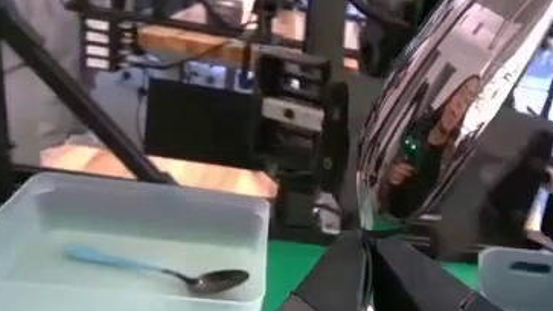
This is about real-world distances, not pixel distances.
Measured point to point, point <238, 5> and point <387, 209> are 173.0 centimeters apart.
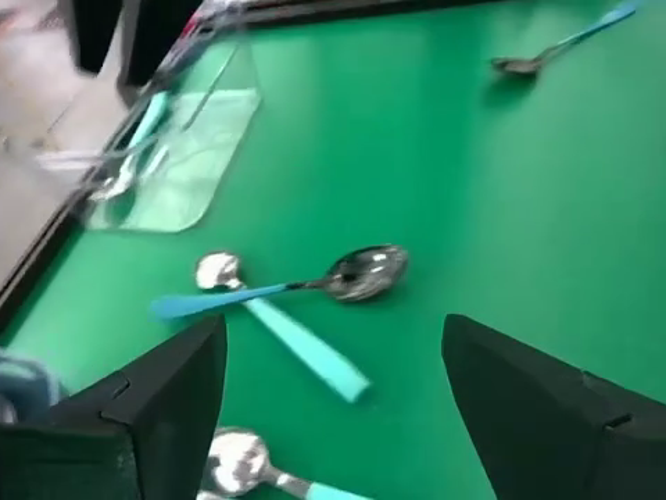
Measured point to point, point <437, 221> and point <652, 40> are 30.5 centimeters apart.
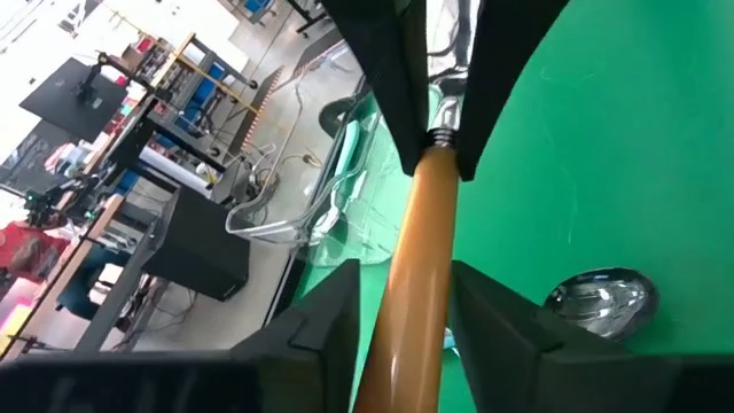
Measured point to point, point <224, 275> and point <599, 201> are 237.6 centimeters apart.
